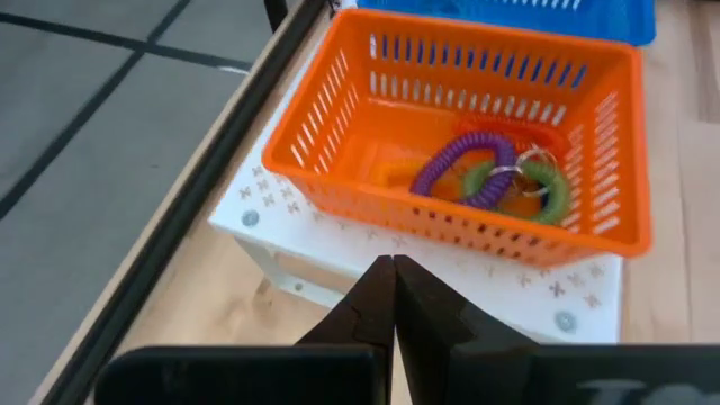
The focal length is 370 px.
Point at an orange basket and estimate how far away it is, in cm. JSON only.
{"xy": [408, 72], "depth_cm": 22.2}
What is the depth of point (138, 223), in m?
1.34
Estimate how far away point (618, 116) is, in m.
0.17
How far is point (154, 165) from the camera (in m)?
1.46
